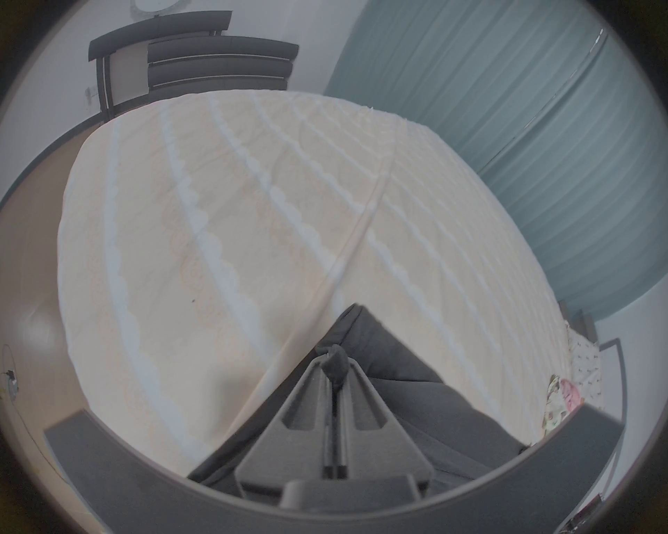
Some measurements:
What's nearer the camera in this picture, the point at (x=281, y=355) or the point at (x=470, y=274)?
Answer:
point at (x=281, y=355)
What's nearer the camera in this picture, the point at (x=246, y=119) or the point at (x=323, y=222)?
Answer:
point at (x=323, y=222)
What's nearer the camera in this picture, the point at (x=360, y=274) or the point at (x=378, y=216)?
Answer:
point at (x=360, y=274)
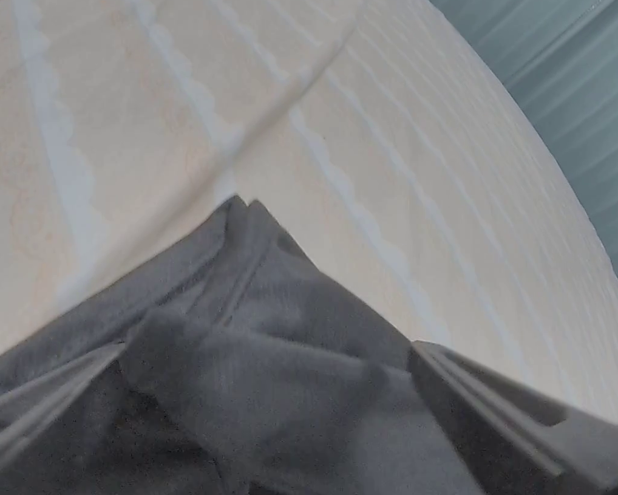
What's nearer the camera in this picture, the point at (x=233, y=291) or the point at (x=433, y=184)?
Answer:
point at (x=233, y=291)
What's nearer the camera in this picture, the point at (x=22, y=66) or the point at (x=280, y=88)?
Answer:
point at (x=22, y=66)
